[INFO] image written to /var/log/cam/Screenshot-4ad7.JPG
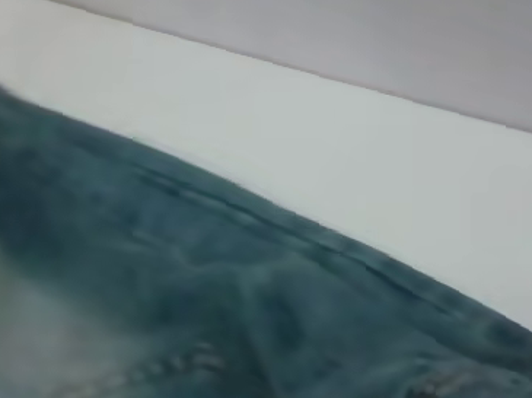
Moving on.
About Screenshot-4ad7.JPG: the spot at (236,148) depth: 0.456 m
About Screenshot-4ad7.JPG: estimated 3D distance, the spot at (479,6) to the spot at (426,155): 0.074 m
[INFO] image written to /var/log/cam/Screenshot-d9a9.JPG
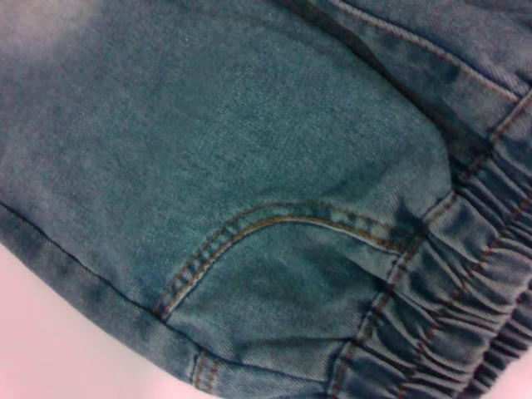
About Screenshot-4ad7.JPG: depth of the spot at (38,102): 0.521 m
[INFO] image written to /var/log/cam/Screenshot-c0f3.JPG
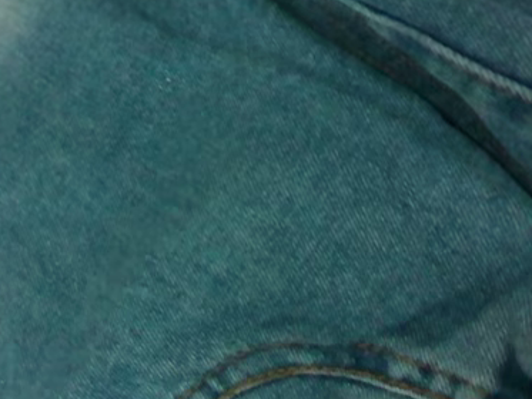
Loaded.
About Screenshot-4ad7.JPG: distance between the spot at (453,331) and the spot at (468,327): 0.006 m
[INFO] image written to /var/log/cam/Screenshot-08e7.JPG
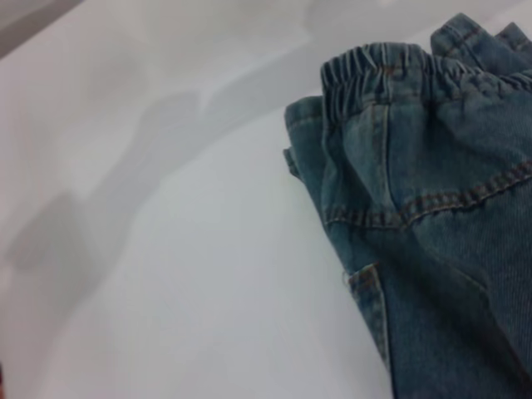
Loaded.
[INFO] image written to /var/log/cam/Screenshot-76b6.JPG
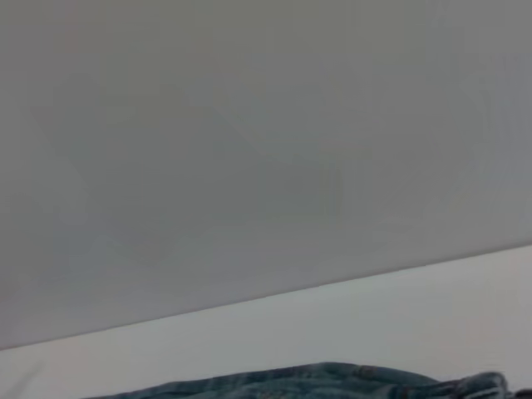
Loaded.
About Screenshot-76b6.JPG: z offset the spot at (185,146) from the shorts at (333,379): 0.045 m
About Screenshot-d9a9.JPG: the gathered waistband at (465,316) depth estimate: 0.193 m
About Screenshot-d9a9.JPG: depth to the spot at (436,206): 0.201 m
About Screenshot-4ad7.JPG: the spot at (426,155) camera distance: 0.418 m
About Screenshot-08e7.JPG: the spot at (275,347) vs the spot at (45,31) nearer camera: The spot at (275,347)
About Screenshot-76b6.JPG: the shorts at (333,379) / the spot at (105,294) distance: 0.243 m
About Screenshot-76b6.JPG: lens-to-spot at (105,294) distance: 0.442 m
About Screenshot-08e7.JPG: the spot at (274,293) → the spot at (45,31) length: 0.512 m
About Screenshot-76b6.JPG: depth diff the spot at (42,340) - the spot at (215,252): 0.127 m
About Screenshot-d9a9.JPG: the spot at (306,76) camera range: 0.223 m
